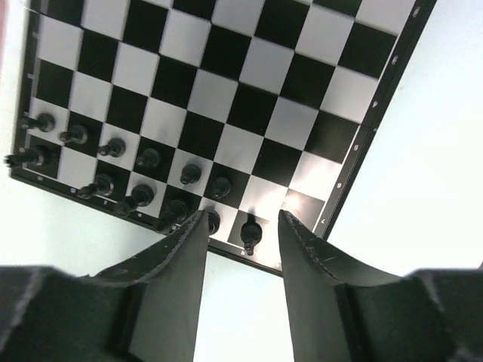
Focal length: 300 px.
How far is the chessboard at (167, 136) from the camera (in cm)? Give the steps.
Actual size: about 29.1 cm
Opposite edges: (15, 136), (373, 136)
Apparent size = 373 - 15 = 358 px
Distance from the camera = focal length * actual size / apparent size = 300 * 29.1 / 358 = 24.4 cm
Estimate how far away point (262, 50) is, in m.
0.208
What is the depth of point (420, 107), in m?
0.214
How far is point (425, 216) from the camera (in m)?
0.235
